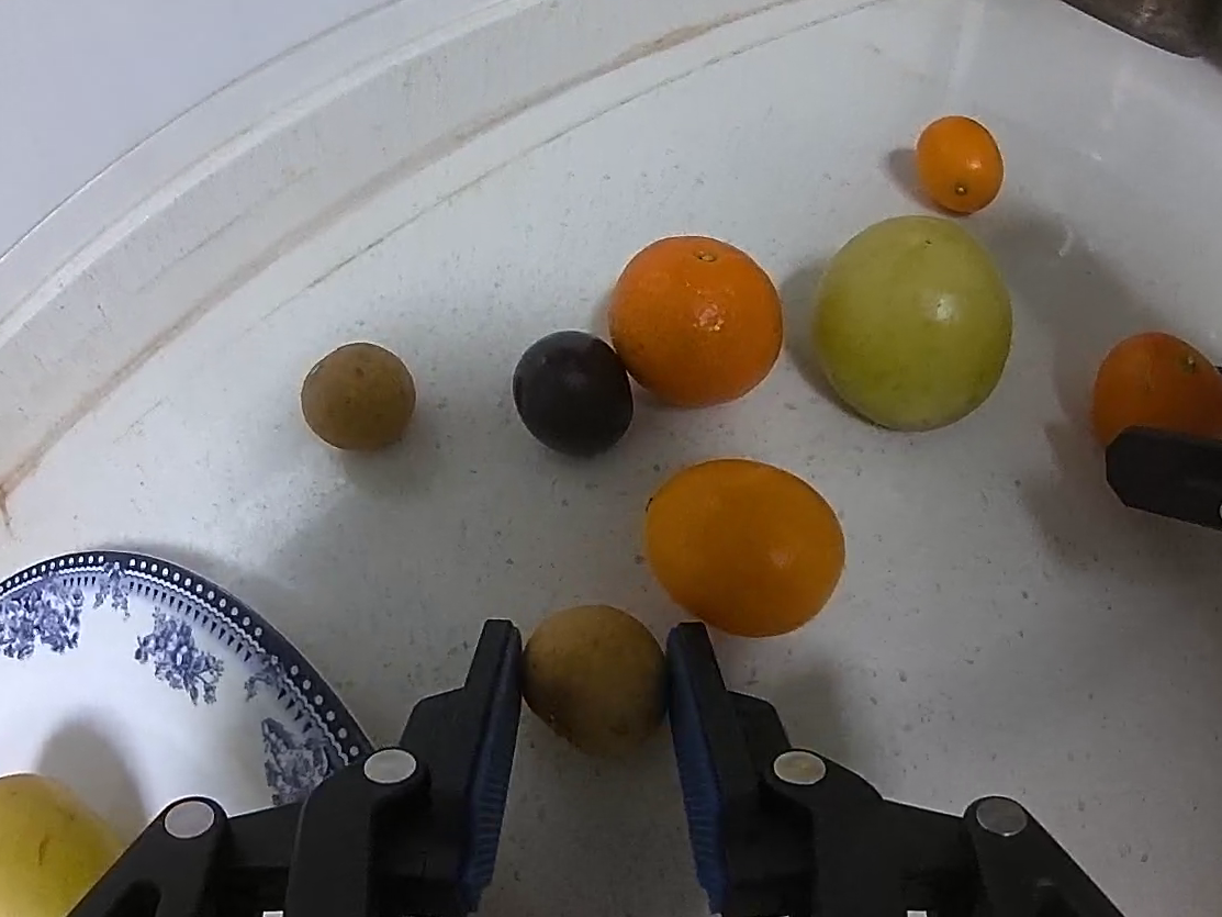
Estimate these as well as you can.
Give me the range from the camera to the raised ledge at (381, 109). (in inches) 8.1 inches
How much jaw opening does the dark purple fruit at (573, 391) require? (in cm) 2.5 centimeters
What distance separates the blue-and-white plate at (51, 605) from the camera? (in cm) 13.6 centimeters
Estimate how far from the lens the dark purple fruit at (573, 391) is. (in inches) 5.5 inches
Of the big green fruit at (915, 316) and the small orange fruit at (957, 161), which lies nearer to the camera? The big green fruit
